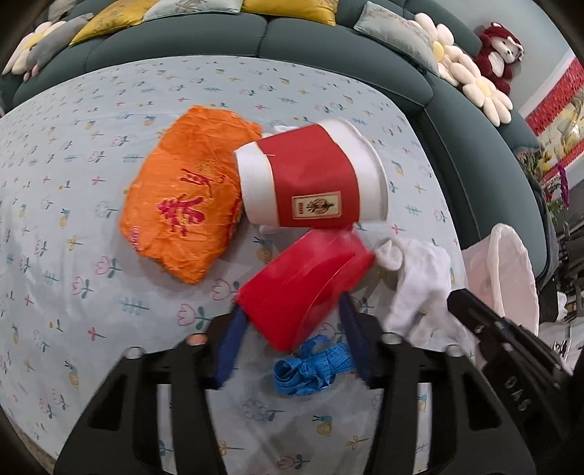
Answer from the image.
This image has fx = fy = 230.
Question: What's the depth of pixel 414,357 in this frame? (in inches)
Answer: 2.4 in

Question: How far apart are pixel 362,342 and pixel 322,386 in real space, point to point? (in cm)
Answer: 6.4 cm

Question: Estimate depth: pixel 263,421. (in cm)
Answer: 11.0 cm

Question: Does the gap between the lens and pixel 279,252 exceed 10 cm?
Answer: Yes

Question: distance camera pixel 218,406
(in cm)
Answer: 10.7 cm

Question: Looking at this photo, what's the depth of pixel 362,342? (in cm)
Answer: 7.7 cm

